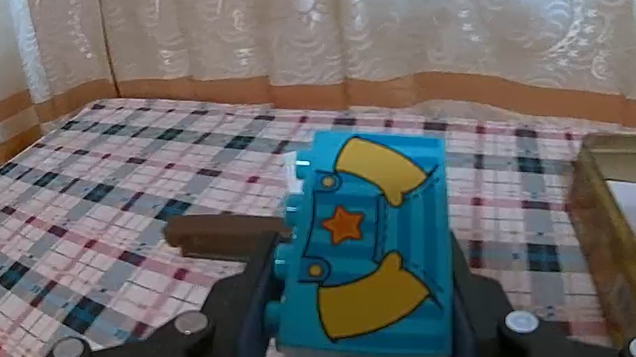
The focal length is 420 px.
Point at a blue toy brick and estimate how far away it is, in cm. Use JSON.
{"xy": [366, 260], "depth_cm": 9.6}
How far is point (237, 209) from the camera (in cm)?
29.0
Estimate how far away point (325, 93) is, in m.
0.43
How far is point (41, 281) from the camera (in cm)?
21.3
